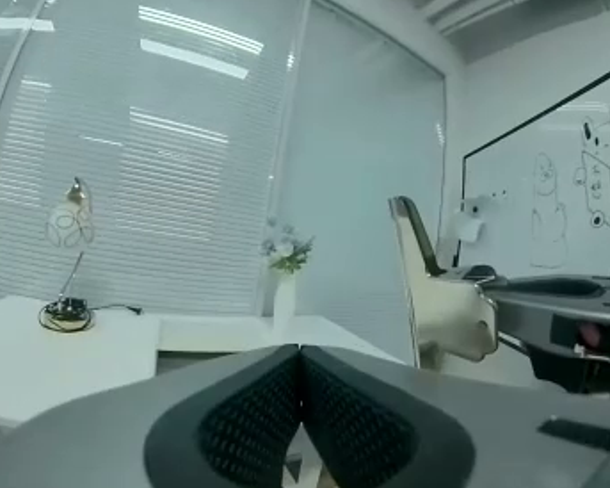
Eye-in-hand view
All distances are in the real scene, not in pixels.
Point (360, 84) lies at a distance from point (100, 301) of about 149.6 centimeters.
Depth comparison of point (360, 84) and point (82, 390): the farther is point (360, 84).
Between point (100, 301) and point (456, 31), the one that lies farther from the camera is point (456, 31).
